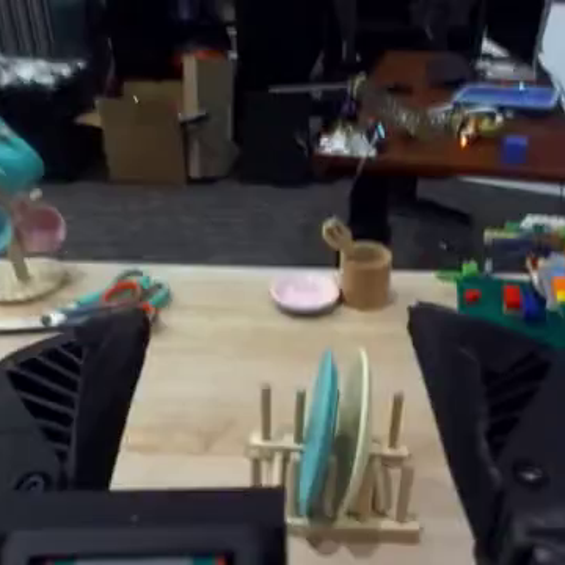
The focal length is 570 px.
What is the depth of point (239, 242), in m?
2.712
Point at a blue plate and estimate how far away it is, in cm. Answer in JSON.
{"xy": [319, 437], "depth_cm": 35.9}
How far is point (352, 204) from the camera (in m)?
1.557
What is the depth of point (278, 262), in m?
2.541
